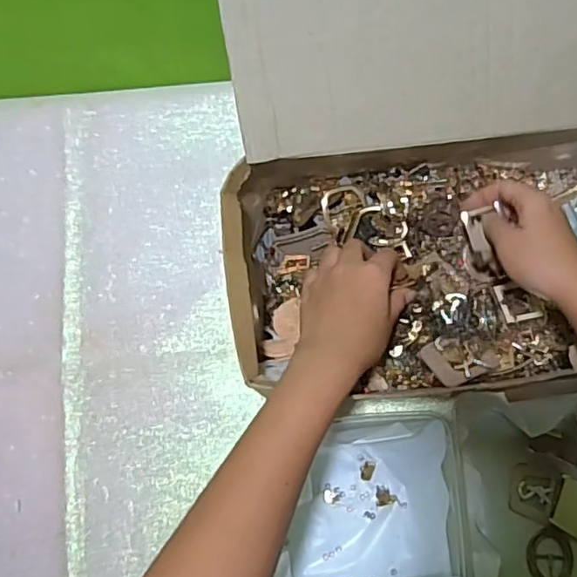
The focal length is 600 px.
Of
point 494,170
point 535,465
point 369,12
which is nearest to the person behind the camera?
point 369,12

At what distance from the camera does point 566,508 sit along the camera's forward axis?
0.486m

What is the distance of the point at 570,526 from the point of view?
0.482m

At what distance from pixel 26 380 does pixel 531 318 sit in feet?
1.466

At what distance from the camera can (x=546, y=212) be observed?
1.338ft

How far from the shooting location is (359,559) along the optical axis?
0.503 m

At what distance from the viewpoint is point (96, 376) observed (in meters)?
0.572

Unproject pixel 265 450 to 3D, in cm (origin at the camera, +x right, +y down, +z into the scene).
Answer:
(-1.0, 9.8, 37.3)

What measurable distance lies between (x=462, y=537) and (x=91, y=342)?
0.363 meters

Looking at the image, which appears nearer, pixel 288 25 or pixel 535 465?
pixel 288 25

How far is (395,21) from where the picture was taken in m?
0.445

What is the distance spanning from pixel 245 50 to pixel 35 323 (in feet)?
1.032

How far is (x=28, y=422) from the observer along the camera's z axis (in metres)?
0.571

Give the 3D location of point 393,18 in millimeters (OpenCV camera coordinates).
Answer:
(82, -203, 444)

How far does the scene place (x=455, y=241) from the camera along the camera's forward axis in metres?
0.530

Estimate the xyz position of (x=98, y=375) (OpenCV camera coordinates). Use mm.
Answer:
(-162, 77, 573)

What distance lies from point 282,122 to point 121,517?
356 millimetres

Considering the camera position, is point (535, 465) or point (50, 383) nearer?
point (535, 465)

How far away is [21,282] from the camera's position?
599 mm

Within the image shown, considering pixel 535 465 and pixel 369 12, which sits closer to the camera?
pixel 369 12

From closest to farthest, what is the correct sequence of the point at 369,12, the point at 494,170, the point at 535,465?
the point at 369,12, the point at 535,465, the point at 494,170

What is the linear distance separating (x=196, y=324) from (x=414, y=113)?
0.272 metres

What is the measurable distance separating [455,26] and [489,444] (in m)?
0.351
